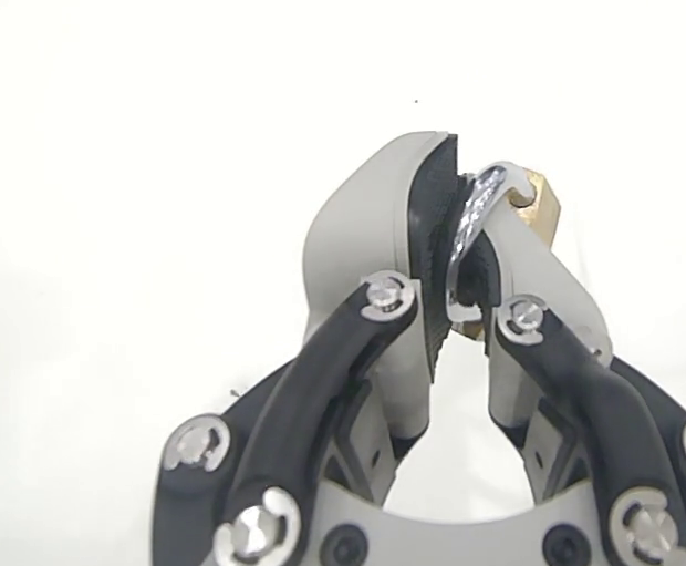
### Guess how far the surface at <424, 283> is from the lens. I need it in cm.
10.5

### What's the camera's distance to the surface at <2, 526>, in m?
0.263

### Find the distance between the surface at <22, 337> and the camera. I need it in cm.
27.2

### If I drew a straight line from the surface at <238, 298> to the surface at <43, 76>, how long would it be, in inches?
6.2

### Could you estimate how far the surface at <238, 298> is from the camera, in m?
0.261

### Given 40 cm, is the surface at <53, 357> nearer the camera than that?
yes

